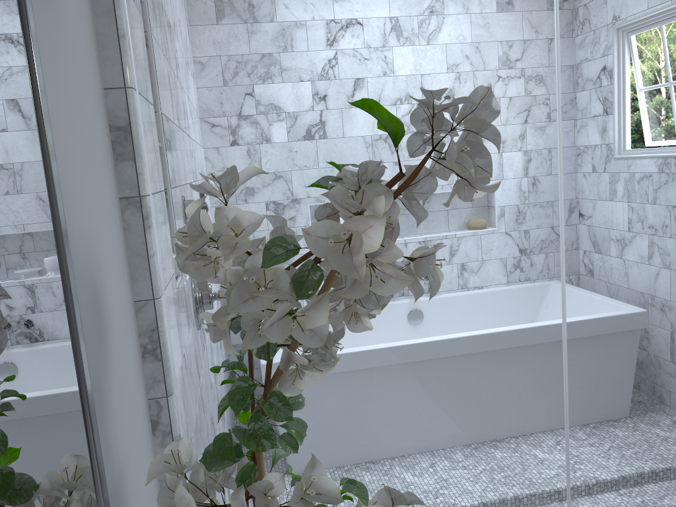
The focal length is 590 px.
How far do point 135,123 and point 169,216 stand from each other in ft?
11.1

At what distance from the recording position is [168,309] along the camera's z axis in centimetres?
375

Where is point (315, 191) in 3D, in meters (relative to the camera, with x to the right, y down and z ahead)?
(-0.21, -0.57, 5.44)

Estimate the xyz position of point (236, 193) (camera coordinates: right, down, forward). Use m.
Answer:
(-0.97, -0.57, 5.57)

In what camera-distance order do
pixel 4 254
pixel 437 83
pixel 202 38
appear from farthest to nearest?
1. pixel 202 38
2. pixel 437 83
3. pixel 4 254

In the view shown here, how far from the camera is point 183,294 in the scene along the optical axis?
3.94 metres

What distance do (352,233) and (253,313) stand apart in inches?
5.1

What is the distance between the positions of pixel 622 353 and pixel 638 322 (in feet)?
0.78

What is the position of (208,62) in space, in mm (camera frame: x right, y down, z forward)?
(-1279, -1893, 5800)

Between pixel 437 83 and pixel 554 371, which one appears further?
pixel 437 83

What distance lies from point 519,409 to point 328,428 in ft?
4.30

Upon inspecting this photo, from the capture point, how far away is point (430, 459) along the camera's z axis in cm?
377

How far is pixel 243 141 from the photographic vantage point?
18.6 feet

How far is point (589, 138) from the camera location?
16.4 ft

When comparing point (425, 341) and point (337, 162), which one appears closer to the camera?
point (425, 341)

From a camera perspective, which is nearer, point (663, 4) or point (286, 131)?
point (663, 4)

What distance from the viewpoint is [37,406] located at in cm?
39

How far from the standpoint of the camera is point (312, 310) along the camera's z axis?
0.52m

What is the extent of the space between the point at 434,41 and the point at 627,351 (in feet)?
10.8

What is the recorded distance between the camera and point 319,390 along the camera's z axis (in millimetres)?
4250

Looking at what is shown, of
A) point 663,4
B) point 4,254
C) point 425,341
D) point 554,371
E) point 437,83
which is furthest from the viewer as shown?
point 437,83

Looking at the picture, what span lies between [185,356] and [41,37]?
3.31m

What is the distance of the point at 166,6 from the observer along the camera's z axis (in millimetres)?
4712
